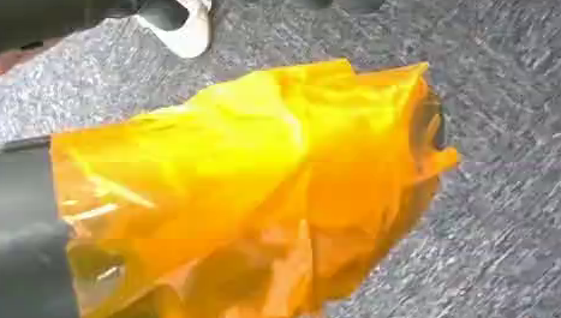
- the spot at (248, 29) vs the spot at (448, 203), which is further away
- The spot at (248, 29)
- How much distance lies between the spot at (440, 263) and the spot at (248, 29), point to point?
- 48.5 cm
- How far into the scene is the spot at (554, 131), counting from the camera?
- 59.5 cm
